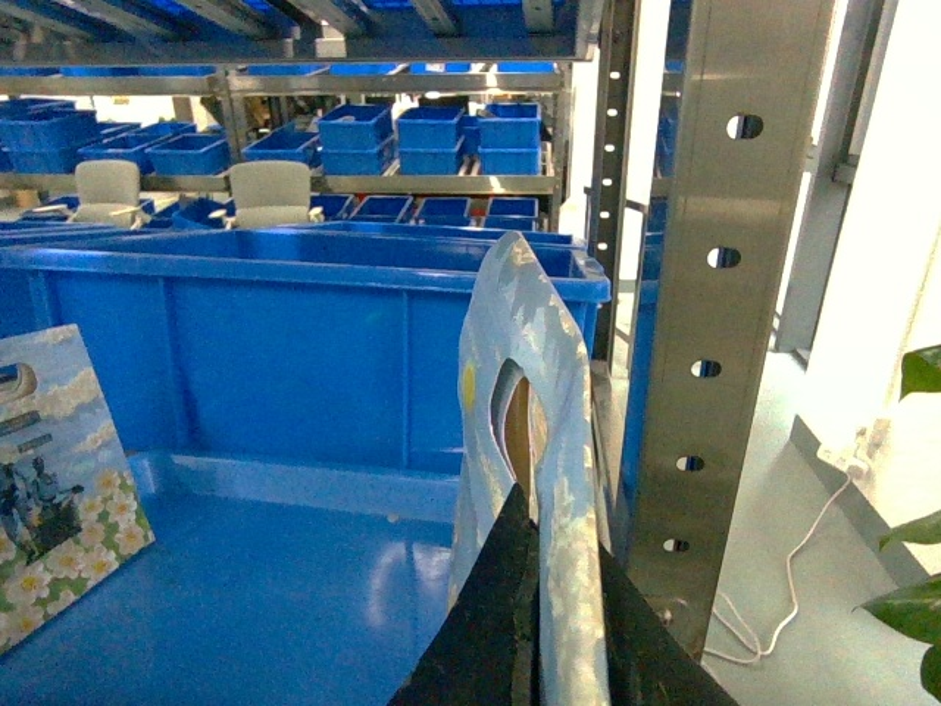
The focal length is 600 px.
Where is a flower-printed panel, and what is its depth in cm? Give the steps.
Pixel: (59, 493)
Edge pixels: (77, 328), (77, 599)
Span in the image = 599 - 328 = 271 px
Physical span ≈ 15.9 cm
Distance = focal length · physical span / span in the image = 600 · 15.9 / 271 = 35.2 cm
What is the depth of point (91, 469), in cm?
36.5
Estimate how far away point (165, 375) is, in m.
0.461
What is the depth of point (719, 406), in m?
0.269
